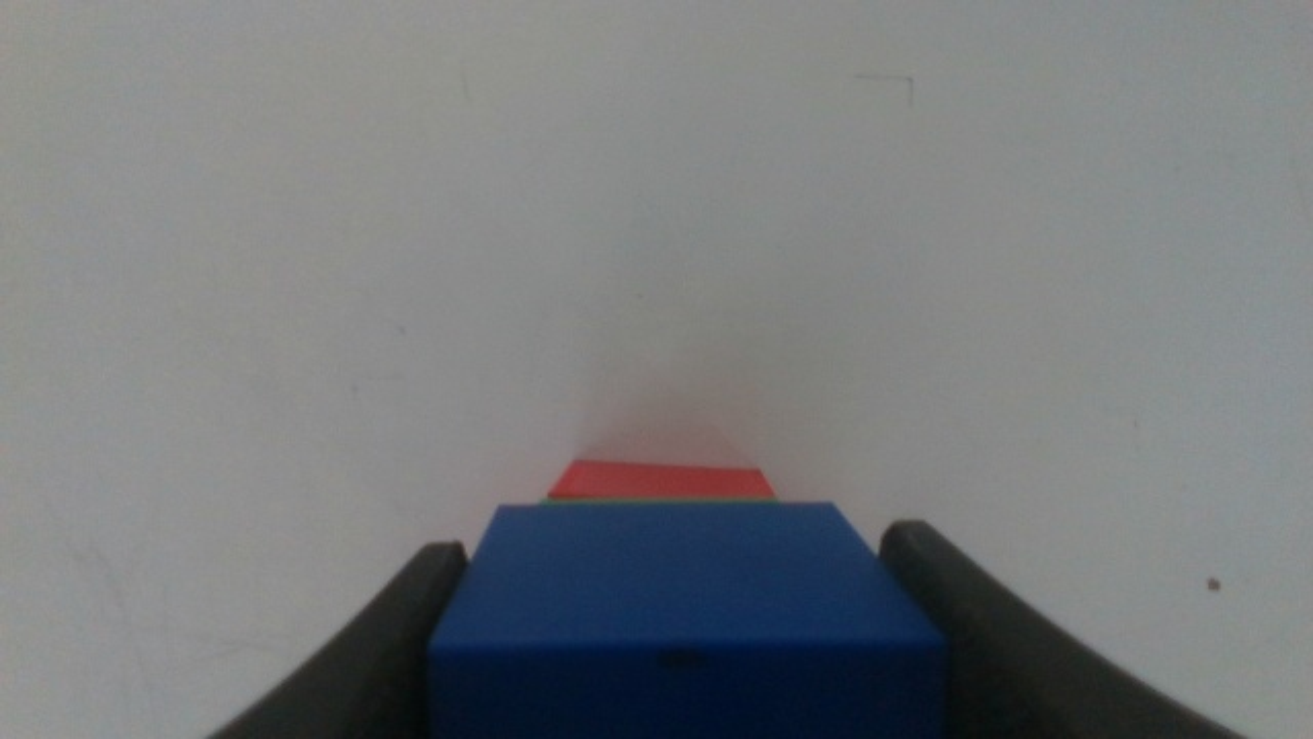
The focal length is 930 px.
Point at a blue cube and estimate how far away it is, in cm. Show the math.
Position in the image: (671, 618)
Endpoints: (442, 620), (928, 620)
Apparent span = 928 - 442 = 486 px
Actual span ≈ 5.3 cm
Distance from the camera = focal length × actual span / apparent span = 930 × 5.3 / 486 = 10.1 cm
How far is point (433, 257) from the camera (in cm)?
24.0
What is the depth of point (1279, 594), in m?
0.253
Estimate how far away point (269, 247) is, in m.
0.240
